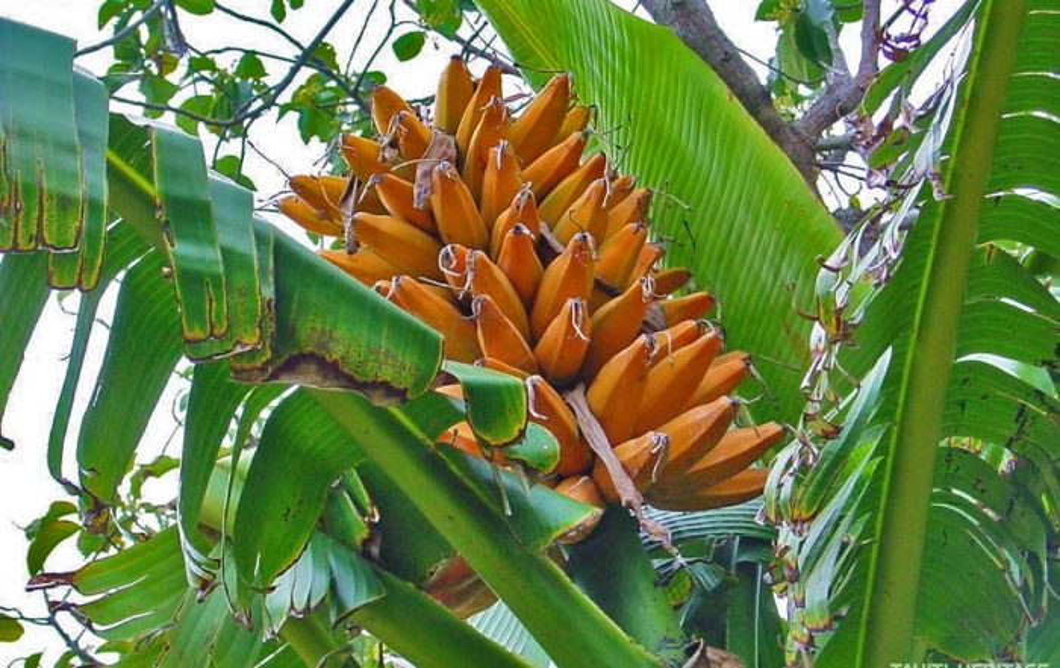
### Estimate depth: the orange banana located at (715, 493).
193.6 cm

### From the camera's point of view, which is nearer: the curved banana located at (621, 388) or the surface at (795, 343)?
the curved banana located at (621, 388)

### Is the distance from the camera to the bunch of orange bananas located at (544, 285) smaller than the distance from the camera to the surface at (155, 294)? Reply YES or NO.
NO

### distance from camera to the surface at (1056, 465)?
189.0 cm

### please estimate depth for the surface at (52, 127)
141.7 cm

